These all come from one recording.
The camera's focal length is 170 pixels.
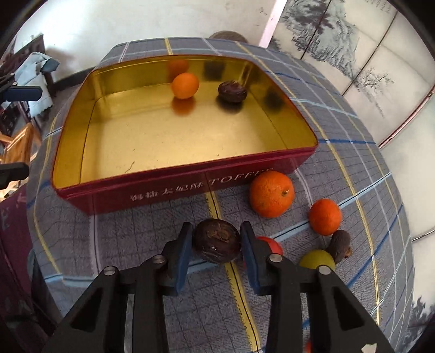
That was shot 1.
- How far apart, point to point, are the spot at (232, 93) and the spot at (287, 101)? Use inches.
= 2.8
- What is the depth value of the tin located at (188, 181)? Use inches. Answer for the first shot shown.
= 4.5
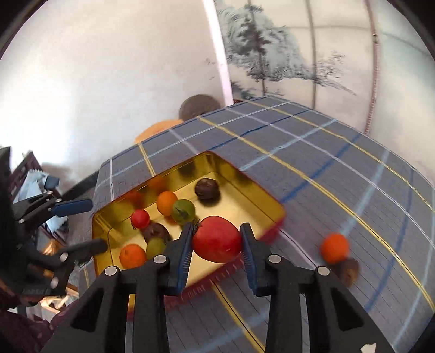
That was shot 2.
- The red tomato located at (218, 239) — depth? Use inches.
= 4.1
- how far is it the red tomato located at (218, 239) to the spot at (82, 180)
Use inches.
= 77.4
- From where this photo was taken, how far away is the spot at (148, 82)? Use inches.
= 49.7
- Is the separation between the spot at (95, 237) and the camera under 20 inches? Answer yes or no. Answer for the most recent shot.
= Yes.
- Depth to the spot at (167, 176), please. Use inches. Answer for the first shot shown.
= 4.0
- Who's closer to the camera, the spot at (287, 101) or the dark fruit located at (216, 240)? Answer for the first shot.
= dark fruit located at (216, 240)
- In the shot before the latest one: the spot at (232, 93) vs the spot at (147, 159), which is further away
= spot at (232, 93)
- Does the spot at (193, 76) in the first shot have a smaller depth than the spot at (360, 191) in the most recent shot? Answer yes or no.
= Yes.
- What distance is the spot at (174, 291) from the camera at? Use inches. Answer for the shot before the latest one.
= 2.5
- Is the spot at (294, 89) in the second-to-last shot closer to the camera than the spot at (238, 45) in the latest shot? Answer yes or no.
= Yes.
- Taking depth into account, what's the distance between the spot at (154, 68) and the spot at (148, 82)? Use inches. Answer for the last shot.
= 6.0
